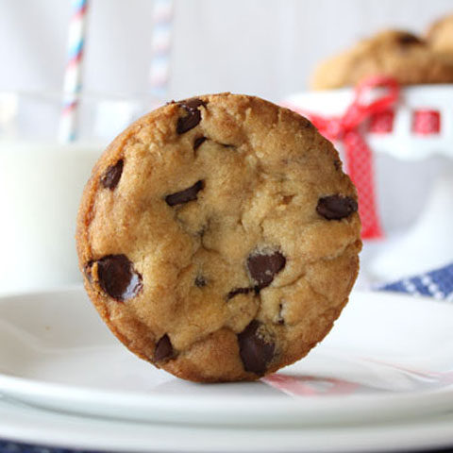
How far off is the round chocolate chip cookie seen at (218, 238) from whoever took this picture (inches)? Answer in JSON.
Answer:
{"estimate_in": 12.9}
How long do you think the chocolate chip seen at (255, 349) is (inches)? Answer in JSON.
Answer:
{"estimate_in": 0.5}
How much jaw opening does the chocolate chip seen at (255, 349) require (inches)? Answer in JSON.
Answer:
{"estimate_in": 0.4}
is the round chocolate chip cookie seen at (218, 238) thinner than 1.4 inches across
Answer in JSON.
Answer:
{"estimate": false}
